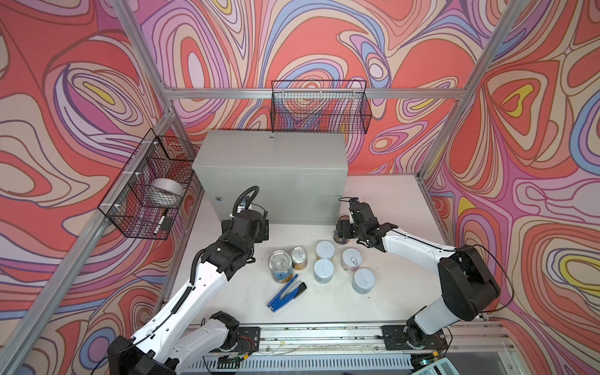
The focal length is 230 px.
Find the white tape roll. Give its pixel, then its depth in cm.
(161, 191), 70.3 cm
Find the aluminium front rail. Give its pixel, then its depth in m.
(287, 349), 0.734 m
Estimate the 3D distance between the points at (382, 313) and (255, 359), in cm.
44.5
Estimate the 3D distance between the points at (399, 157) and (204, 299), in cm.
112.7
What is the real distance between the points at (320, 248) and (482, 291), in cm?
52.8
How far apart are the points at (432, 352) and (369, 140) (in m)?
0.882
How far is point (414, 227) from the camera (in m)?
1.038
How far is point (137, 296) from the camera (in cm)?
76.1
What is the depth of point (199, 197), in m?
1.197
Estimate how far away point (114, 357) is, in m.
0.378
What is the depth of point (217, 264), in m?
0.500
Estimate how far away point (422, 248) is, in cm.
53.6
